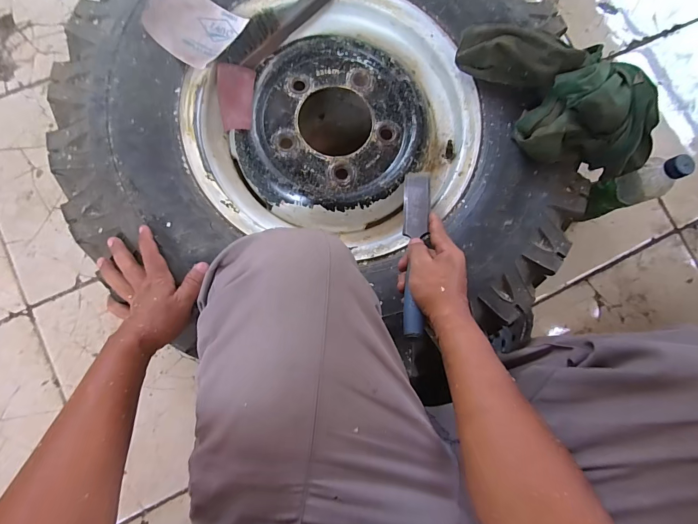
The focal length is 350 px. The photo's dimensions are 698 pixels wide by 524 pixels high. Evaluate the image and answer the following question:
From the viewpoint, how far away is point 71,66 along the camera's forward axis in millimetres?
479

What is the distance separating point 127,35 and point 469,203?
52.6cm

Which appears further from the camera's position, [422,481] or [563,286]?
[563,286]

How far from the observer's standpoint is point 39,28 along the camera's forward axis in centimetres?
70.1

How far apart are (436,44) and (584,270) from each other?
52.2 cm

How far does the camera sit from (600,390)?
0.302m

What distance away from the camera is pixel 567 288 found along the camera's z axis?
0.707 metres

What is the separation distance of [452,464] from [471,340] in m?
0.117

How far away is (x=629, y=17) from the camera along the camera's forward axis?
813 mm

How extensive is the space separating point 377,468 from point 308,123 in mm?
607

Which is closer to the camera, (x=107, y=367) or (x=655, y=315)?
(x=107, y=367)

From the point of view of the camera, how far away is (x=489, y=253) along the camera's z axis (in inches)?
18.77

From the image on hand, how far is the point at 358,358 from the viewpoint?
0.957 feet

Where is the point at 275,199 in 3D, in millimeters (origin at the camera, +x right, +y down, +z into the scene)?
(-109, -94, 524)

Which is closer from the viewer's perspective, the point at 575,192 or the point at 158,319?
the point at 158,319

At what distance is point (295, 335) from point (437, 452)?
17.5 centimetres

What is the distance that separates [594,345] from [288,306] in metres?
0.277

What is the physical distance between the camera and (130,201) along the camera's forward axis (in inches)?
17.64

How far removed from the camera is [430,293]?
0.383 meters

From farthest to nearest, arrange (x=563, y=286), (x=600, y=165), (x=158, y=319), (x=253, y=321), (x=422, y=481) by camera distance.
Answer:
1. (x=563, y=286)
2. (x=600, y=165)
3. (x=158, y=319)
4. (x=422, y=481)
5. (x=253, y=321)

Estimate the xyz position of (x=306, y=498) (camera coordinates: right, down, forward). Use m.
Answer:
(-0.032, 0.179, 0.266)

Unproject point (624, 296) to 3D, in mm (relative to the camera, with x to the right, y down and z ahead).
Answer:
(558, 69, 709)

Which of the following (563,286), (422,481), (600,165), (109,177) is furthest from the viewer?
(563,286)
